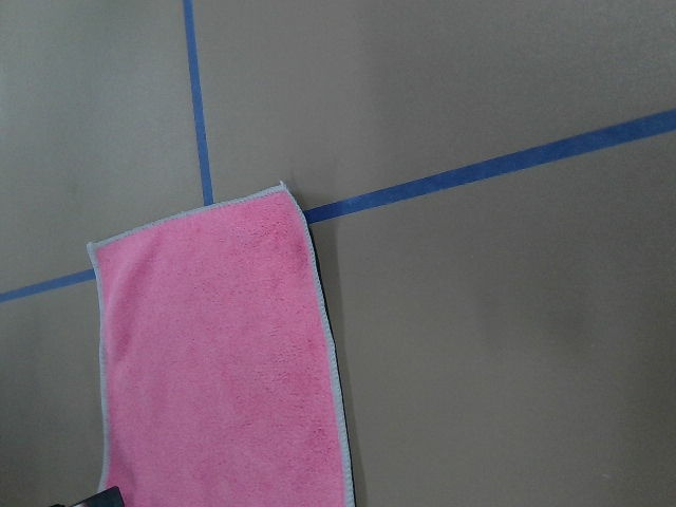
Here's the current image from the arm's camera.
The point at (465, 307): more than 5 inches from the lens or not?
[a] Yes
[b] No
[a] Yes
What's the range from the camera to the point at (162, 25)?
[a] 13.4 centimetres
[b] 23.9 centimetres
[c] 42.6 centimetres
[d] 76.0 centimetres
[c] 42.6 centimetres
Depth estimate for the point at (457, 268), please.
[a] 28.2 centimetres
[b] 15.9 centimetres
[a] 28.2 centimetres
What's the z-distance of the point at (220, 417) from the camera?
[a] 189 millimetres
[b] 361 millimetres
[b] 361 millimetres
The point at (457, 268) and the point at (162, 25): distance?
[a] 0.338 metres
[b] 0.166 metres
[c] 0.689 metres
[a] 0.338 metres
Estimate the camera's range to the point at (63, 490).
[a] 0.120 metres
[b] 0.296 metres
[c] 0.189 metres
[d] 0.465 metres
[d] 0.465 metres
